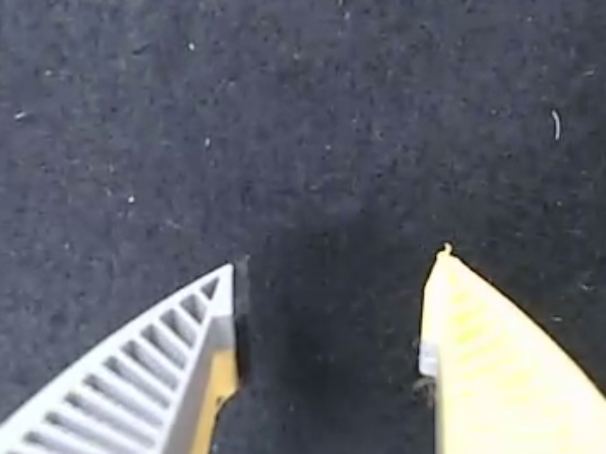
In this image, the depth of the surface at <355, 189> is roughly 144mm.
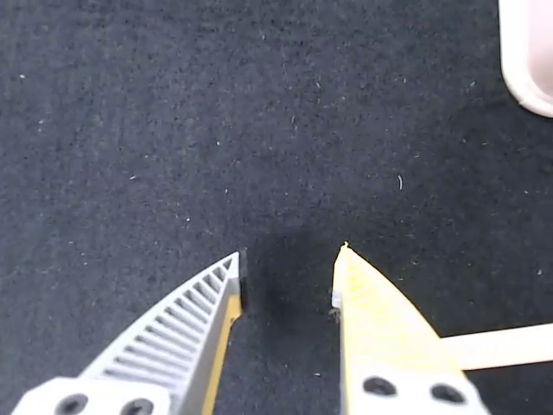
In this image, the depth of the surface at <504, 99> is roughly 144mm.
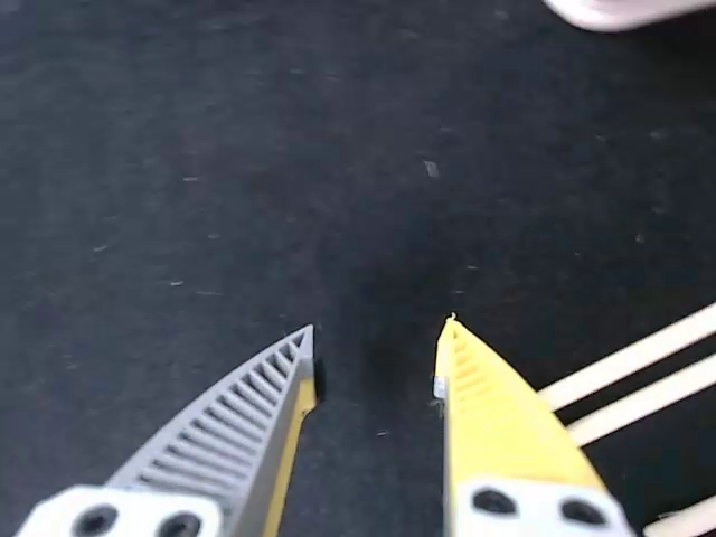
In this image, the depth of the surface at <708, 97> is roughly 132mm.
